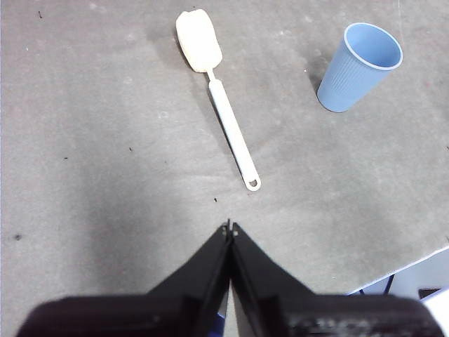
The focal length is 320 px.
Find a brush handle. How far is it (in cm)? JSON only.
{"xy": [242, 156], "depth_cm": 40.5}
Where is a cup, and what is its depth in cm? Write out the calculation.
Pixel: (368, 53)
Edge pixels: (332, 58), (379, 80)
Apparent span = √((379 - 332)² + (80 - 58)²) = 52 px
Actual span ≈ 6.9 cm
Depth = focal length · actual span / apparent span = 320 · 6.9 / 52 = 42.5 cm
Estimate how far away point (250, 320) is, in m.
0.083
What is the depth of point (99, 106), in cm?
41.6
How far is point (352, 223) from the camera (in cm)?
41.2
